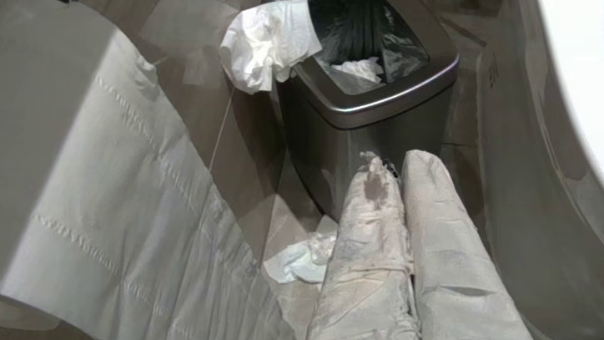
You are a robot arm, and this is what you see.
[request] What depth does the camera see the spot at column 260, row 180 at?
A: 1601 millimeters
B: 3184 millimeters
C: 405 millimeters
D: 805 millimeters
[reply] D
[request] What's the 3D distance the spot at column 37, row 258 to the spot at column 303, row 21?
A: 503 millimeters
B: 253 millimeters
C: 1001 millimeters
D: 1992 millimeters
[reply] A
[request] distance camera the spot at column 567, row 270
A: 5329 millimeters
B: 668 millimeters
C: 1334 millimeters
D: 2666 millimeters
[reply] B
[request] From the camera, how far is the spot at column 37, row 258?
A: 395 millimeters
B: 109 millimeters
C: 168 millimeters
D: 257 millimeters
[reply] C
